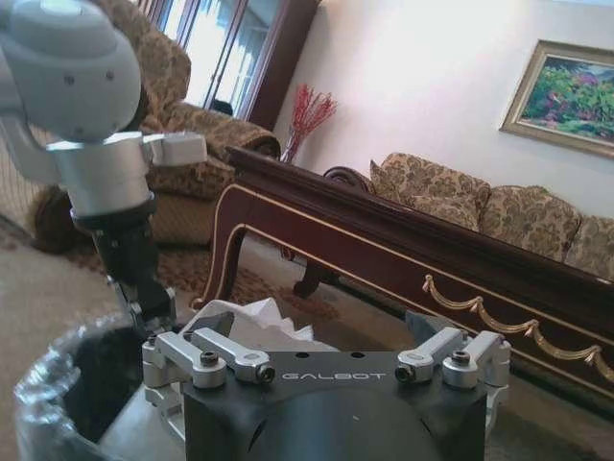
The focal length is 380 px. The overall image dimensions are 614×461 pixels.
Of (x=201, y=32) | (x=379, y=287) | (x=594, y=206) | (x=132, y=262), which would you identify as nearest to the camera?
(x=132, y=262)

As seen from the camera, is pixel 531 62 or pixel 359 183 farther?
pixel 531 62

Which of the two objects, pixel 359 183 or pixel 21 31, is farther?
pixel 359 183

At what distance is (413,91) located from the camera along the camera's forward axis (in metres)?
2.91

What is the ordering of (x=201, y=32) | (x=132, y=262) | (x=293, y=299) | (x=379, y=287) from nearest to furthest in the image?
(x=132, y=262)
(x=379, y=287)
(x=293, y=299)
(x=201, y=32)

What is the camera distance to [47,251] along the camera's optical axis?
1.14m

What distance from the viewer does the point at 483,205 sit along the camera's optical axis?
241.1 centimetres

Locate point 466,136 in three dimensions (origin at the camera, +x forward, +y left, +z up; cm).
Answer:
(273.7, -120.7, 70.5)

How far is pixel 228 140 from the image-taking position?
1.74m

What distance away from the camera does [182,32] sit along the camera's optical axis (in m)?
3.41

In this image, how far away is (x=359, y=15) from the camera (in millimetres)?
3121

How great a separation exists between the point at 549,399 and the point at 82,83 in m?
1.97

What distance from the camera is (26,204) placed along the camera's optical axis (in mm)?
1074

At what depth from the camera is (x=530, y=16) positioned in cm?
259.9

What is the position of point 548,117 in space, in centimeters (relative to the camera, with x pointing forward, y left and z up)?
(252.2, -167.2, 78.4)

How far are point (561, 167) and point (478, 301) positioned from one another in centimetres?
224.7

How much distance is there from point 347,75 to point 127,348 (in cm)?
318.1

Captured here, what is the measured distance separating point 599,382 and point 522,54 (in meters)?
2.64

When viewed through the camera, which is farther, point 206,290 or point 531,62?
point 531,62

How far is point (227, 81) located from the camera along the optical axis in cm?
323.6

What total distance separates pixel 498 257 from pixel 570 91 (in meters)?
2.42

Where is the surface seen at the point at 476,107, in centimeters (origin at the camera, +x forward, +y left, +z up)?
(271.7, -127.0, 91.9)

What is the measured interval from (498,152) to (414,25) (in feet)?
3.96
